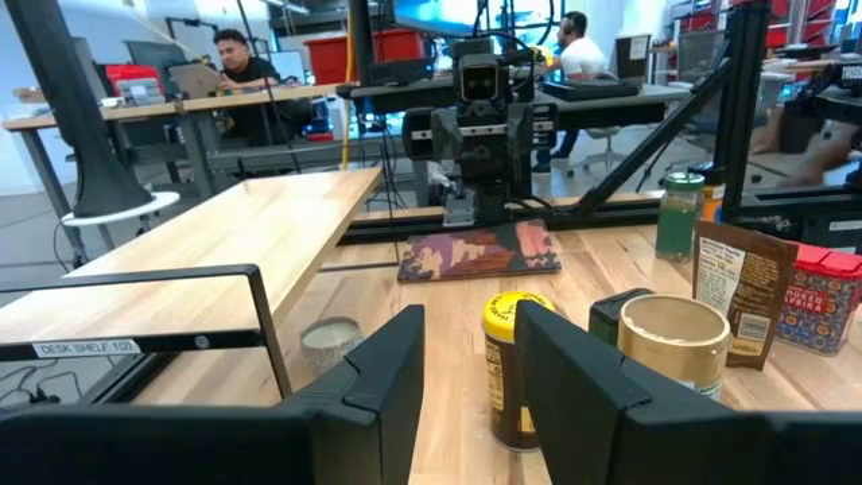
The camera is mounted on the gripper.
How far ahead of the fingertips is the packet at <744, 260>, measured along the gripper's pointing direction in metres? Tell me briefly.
It's 0.221 m.

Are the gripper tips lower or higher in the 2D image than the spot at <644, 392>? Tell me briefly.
The gripper tips are higher in the 2D image.

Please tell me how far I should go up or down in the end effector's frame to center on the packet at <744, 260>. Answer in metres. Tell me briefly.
It's 0.071 m down.

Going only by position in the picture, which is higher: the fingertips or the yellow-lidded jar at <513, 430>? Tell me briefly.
The fingertips are higher in the picture.

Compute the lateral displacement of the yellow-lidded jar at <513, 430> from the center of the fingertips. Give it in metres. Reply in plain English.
0.046 m right to line up with the yellow-lidded jar at <513, 430>.

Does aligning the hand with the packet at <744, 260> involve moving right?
yes

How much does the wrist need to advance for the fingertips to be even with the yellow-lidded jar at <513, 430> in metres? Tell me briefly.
It's 0.153 m.

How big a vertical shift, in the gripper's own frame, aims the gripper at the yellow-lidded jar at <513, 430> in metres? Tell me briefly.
Approximately 0.175 m down.

